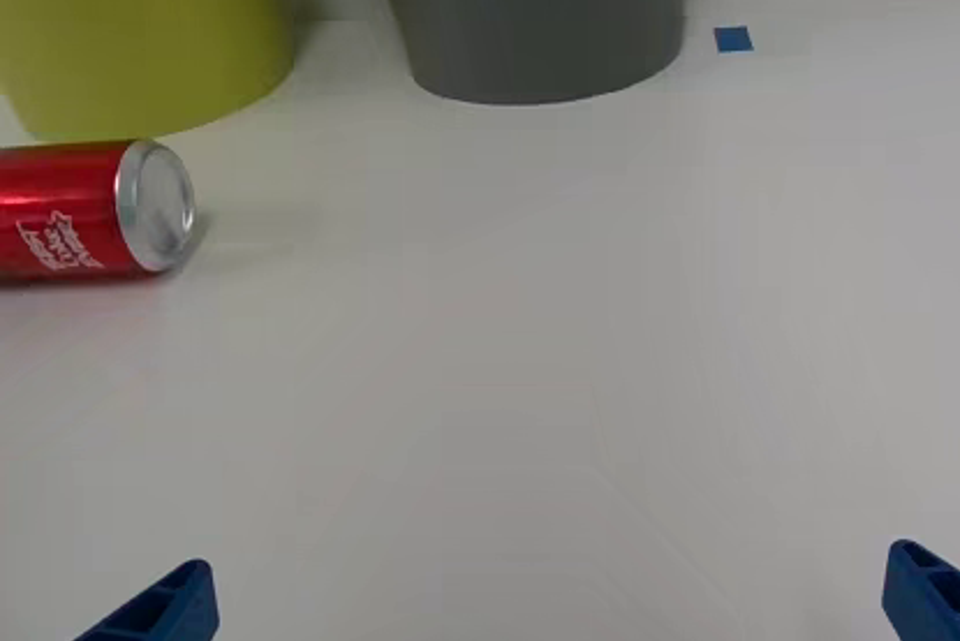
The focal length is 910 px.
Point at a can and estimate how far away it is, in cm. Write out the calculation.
Position in the image: (68, 211)
Edge pixels: (94, 143), (99, 277)
Size in the image = √((99 − 94)² + (277 − 143)²) = 134 px
True size ≈ 5.1 cm
Depth = focal length × true size ÷ size in the image = 910 × 5.1 ÷ 134 = 34.6 cm
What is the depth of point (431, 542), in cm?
24.1
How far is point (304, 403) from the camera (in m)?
0.292
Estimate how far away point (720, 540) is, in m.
0.233
